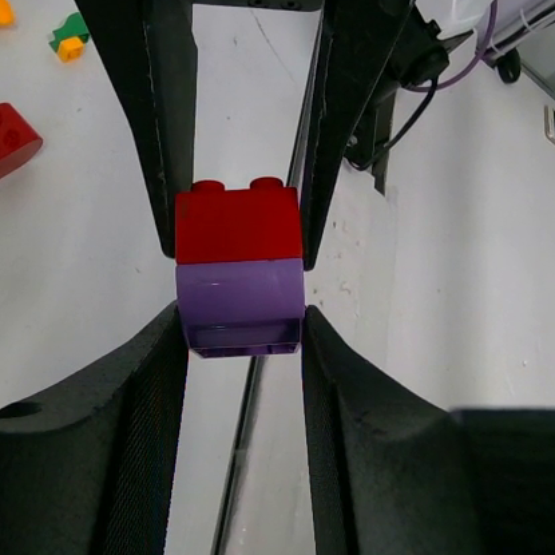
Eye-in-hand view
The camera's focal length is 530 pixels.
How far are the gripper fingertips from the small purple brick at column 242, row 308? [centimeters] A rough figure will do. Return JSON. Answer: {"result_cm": 2}
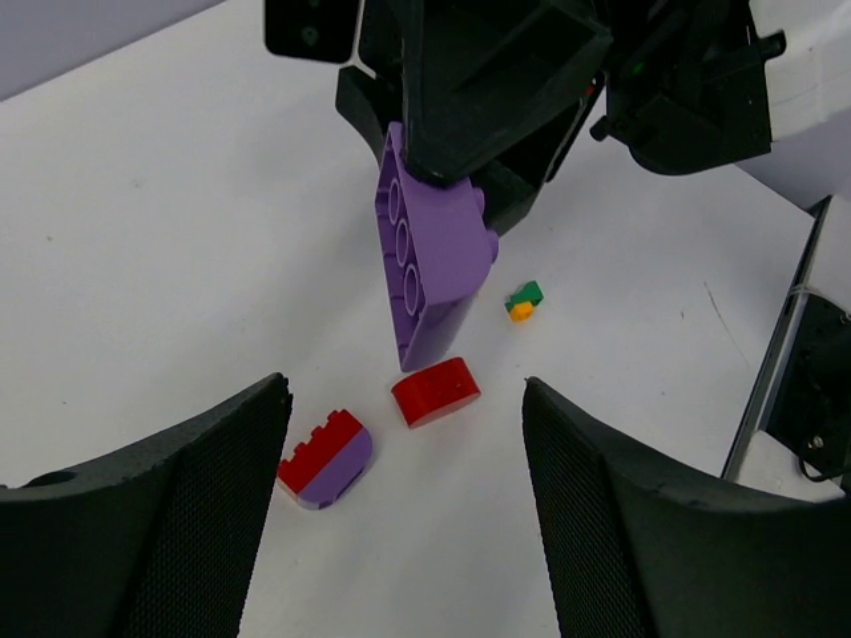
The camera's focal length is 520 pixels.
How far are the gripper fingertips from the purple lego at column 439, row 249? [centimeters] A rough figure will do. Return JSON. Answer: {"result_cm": 5}
